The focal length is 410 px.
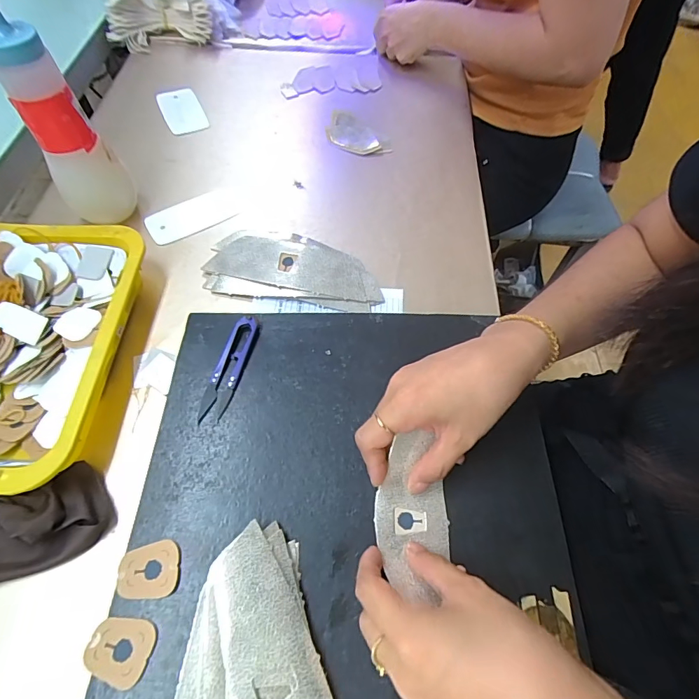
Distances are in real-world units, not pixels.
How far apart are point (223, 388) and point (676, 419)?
0.30m

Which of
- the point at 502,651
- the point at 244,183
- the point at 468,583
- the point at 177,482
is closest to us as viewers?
the point at 502,651

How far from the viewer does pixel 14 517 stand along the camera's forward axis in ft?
0.95

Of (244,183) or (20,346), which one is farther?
(244,183)

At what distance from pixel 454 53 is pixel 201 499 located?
0.69 meters

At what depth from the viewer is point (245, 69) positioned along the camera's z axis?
0.64 meters

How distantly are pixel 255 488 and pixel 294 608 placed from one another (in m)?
0.08

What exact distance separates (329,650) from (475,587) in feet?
0.34

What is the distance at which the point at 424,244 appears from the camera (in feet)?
1.52

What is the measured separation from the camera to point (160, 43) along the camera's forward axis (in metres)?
0.65

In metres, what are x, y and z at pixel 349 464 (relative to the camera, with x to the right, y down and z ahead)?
(0.000, 0.088, 0.315)

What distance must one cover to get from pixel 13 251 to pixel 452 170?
0.49 meters

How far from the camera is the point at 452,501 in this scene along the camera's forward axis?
0.997ft

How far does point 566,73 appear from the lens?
0.49 m

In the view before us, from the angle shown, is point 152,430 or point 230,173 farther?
point 230,173

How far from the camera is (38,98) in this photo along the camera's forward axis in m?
0.36

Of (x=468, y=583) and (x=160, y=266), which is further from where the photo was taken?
(x=160, y=266)

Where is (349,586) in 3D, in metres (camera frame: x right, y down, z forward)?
(0.000, 0.158, 0.276)

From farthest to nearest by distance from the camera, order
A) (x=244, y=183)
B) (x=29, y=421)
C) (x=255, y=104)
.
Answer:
1. (x=255, y=104)
2. (x=244, y=183)
3. (x=29, y=421)

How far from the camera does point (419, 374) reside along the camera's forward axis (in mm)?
280

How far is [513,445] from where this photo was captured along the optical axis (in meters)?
0.33

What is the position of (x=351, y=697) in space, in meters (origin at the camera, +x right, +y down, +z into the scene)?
(0.001, 0.209, 0.247)

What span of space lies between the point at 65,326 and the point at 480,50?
58.5 centimetres
